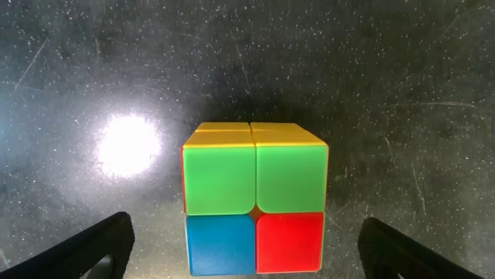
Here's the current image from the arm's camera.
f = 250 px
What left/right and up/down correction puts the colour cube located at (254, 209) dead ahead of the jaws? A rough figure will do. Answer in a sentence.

In the wrist camera view, aligning the jaws with the colour cube located at (254, 209) takes a move of 0cm to the right and 1cm up.

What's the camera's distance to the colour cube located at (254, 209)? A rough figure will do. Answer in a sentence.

From where the picture was taken, the colour cube located at (254, 209) is about 9cm away.

